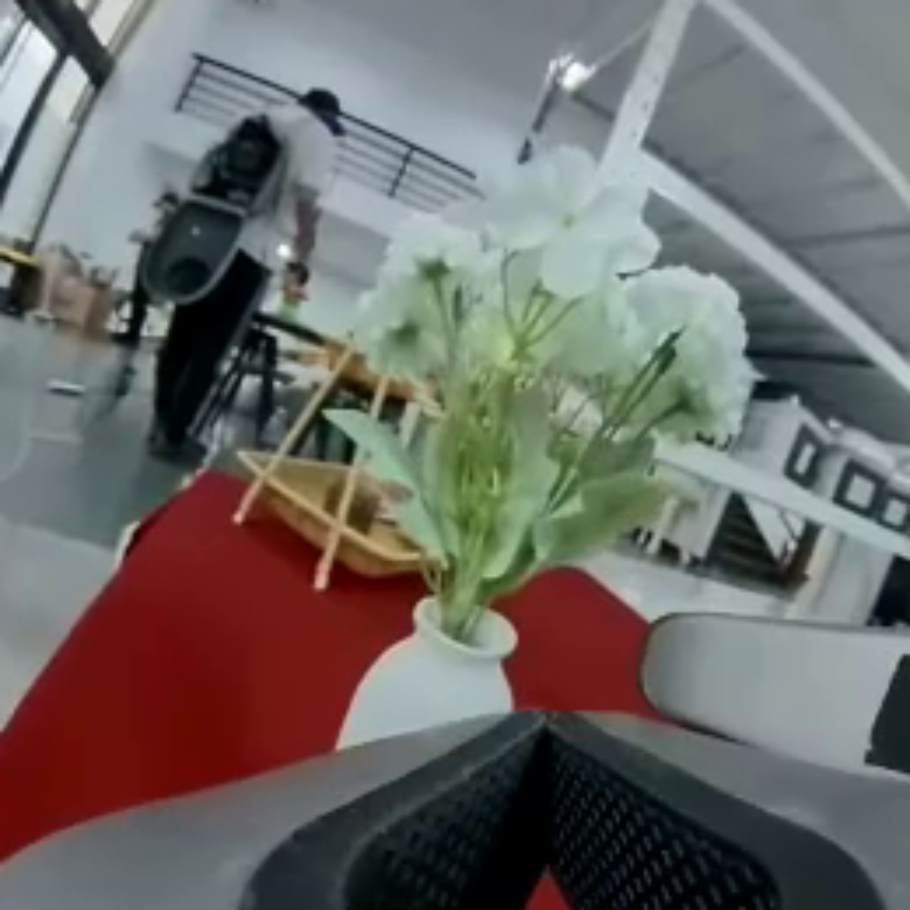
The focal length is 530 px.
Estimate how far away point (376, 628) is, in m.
0.402
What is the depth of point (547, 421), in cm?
17.5
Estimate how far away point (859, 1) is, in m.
1.421
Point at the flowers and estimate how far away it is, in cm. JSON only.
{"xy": [554, 351], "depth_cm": 16.8}
